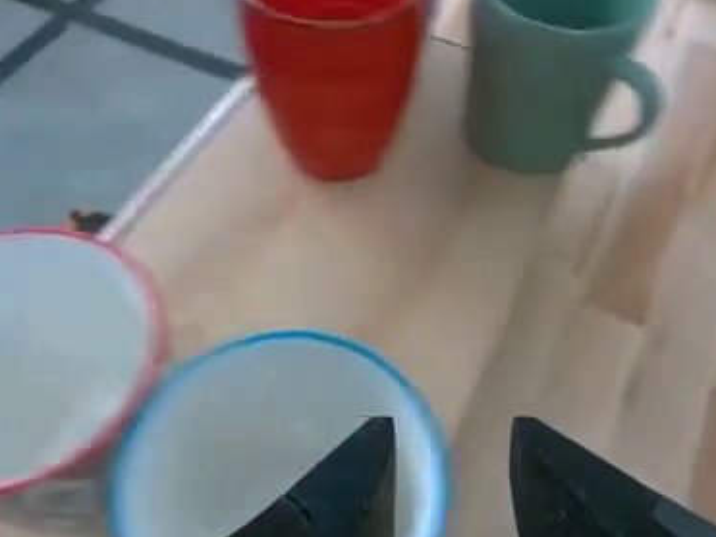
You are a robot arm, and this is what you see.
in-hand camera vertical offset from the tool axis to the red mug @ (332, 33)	3.4 in up.
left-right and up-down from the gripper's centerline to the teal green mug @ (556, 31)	2.2 in right, 3.5 in up.
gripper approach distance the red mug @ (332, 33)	7.3 in.
